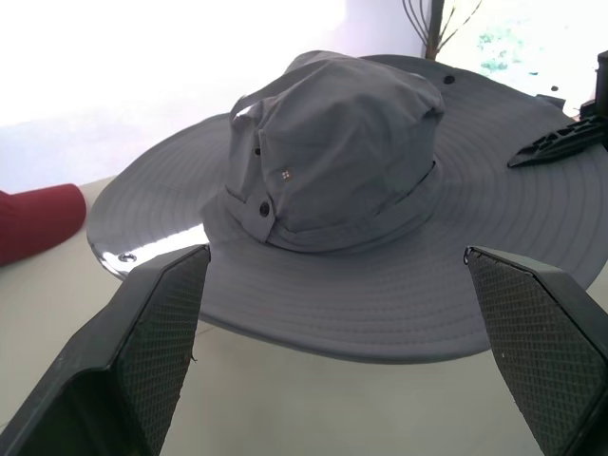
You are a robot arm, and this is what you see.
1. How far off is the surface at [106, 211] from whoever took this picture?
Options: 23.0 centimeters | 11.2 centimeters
23.0 centimeters
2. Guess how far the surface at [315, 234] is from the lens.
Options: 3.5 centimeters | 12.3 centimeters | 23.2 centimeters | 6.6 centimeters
23.2 centimeters
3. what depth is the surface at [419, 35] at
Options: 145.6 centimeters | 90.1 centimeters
90.1 centimeters
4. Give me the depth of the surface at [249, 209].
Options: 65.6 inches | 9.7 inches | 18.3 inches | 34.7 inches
9.7 inches
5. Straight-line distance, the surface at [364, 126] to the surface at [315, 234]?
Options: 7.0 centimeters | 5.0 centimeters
7.0 centimeters
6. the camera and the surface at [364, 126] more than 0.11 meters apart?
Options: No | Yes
Yes
